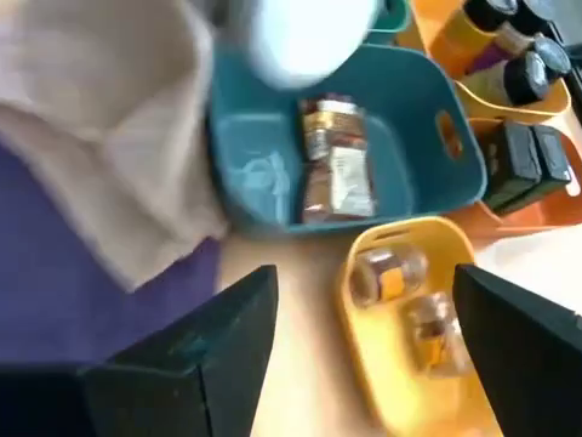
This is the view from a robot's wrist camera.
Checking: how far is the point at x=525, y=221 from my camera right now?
39.7 cm
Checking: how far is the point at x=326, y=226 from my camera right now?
27.3 cm
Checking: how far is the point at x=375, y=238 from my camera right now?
29.0 cm
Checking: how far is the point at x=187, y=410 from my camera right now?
5.6 cm
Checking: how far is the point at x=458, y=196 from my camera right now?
31.2 cm
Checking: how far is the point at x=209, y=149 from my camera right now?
27.7 cm
